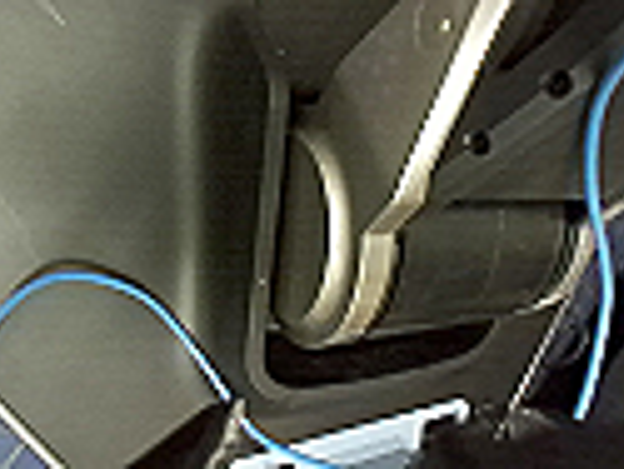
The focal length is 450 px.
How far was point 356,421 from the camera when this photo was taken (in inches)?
12.83

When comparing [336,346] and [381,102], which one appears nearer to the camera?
[381,102]

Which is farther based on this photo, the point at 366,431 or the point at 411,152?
the point at 366,431

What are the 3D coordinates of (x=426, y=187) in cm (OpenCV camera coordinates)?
(4.5, -1.9, 17.8)

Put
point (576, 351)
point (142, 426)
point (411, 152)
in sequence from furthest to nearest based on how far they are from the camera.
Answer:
point (576, 351) → point (142, 426) → point (411, 152)

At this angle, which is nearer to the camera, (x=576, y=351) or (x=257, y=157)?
(x=257, y=157)

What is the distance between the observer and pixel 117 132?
223mm

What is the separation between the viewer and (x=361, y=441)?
0.33 m

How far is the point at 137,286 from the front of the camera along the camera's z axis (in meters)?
0.24

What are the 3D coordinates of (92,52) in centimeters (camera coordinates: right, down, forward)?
(-10.6, -8.8, 21.3)

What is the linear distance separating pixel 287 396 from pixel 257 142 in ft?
0.49

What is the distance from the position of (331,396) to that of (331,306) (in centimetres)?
10.0

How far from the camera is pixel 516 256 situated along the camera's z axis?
23.8 cm

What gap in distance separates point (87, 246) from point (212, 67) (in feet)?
0.37

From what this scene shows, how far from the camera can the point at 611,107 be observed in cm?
15.8

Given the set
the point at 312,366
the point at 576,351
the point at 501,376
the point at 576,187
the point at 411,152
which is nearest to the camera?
the point at 411,152

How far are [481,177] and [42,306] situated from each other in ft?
0.69

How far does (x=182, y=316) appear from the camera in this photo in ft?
0.82

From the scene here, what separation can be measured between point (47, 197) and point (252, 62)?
11.9 cm

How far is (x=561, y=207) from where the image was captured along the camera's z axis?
256 millimetres

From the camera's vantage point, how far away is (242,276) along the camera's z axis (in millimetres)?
241

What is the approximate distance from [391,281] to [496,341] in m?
0.23

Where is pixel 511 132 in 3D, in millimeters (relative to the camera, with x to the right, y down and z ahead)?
(68, -35, 156)
